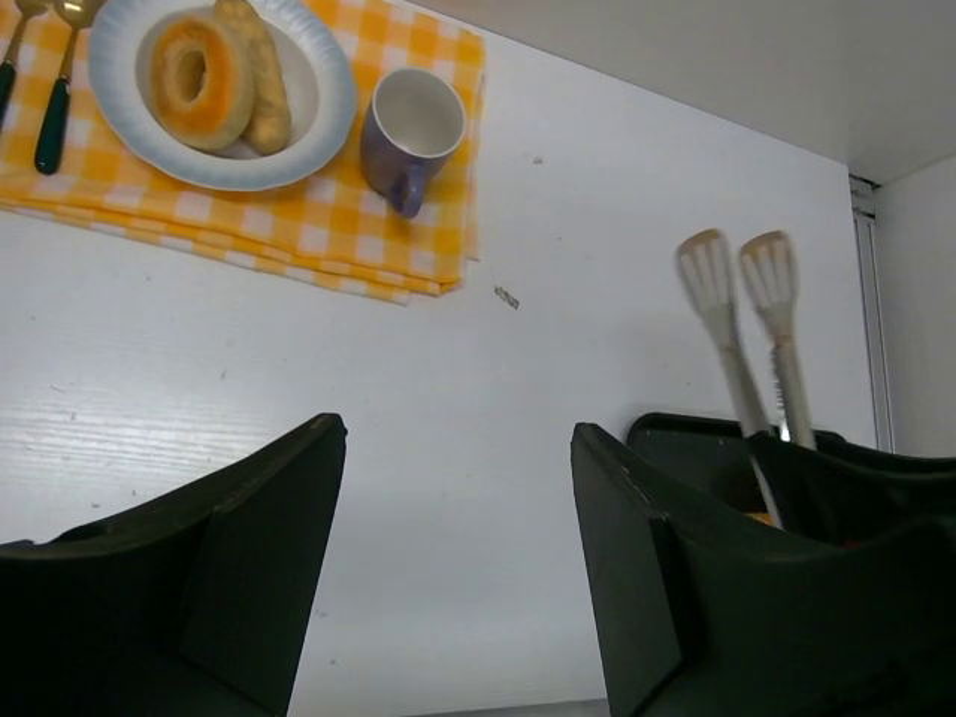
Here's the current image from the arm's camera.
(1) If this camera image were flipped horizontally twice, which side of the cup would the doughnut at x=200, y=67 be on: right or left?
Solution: left
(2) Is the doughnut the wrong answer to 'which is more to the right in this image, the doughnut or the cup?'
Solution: yes
